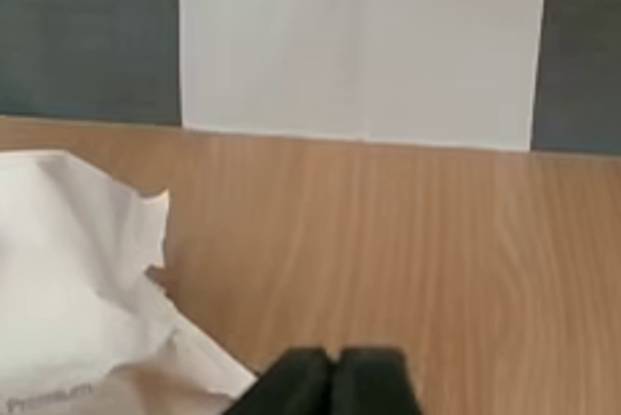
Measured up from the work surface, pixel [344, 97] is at 2.0 cm.
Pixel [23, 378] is 7.0 cm above the work surface.
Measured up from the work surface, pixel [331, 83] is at 2.6 cm.
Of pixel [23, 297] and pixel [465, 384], pixel [23, 297] is higher.
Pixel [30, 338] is 7.2 cm above the work surface.
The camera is 23.5 cm above the work surface.
